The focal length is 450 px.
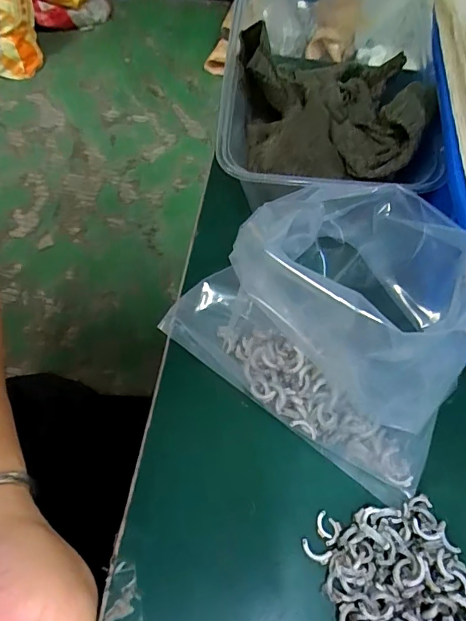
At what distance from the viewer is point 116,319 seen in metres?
1.049

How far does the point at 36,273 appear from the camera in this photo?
118.2 centimetres

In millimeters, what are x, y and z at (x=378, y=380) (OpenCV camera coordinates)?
(45, 22, 139)

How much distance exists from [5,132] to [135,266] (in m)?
0.996

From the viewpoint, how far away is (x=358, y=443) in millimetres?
206

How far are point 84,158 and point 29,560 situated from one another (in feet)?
4.716

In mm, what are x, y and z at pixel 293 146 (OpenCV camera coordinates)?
(32, -87, 237)

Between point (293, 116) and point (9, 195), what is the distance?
4.503 ft

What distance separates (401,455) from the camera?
20.2 centimetres

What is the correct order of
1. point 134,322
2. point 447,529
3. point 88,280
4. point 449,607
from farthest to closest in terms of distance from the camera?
1. point 88,280
2. point 134,322
3. point 447,529
4. point 449,607

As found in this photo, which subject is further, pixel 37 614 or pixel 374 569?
pixel 374 569

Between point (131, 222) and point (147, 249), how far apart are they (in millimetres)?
113

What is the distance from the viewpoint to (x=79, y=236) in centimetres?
123.3

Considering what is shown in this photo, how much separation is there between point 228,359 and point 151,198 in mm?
1112

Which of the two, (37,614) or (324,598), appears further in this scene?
(324,598)

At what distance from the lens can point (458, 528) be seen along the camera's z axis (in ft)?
0.646

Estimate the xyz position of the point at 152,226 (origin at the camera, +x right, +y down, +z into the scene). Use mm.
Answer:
(-218, -229, 1211)

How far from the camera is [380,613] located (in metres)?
0.178

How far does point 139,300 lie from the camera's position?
105.5cm

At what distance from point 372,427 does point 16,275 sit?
3.878 feet

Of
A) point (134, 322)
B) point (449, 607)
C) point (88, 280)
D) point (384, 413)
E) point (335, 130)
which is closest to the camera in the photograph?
point (384, 413)

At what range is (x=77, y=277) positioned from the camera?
1.157 meters
